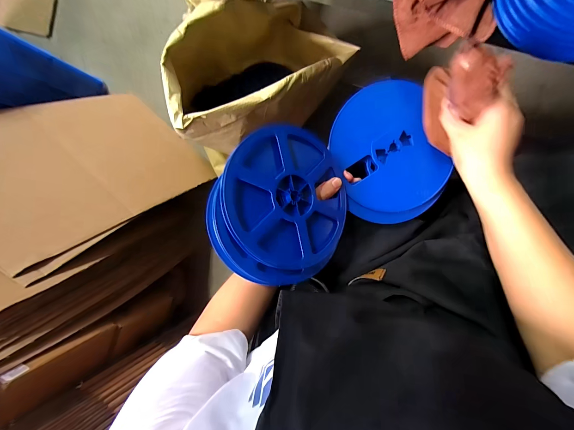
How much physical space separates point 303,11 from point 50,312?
2.589 ft

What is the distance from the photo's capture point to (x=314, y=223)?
34.3 centimetres

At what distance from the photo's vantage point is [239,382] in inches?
8.98

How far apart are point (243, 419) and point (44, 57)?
3.246ft

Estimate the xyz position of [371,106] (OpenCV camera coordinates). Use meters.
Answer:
(0.112, -0.143, 0.344)

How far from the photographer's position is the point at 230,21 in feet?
1.530

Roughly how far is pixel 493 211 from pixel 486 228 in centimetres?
2.6

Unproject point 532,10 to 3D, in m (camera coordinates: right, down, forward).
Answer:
(0.277, -0.231, 0.294)

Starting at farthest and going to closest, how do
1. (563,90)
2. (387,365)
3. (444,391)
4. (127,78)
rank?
(127,78) → (563,90) → (387,365) → (444,391)

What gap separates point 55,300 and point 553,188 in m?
0.854

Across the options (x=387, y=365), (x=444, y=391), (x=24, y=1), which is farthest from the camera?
(x=24, y=1)

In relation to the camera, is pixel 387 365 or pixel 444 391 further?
pixel 387 365

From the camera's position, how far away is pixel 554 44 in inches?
11.76

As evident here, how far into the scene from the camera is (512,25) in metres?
0.308

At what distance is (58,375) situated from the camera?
19.28 inches

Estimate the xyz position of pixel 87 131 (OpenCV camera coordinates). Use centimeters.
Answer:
(-54.8, -22.9, 71.5)

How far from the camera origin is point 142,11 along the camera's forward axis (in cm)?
83.1

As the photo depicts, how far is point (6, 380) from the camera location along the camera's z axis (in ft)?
1.305

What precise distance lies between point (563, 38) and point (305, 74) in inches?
13.49

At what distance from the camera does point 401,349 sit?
230 mm

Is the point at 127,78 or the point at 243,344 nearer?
the point at 243,344

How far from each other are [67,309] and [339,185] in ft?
1.930

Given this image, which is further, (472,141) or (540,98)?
(540,98)
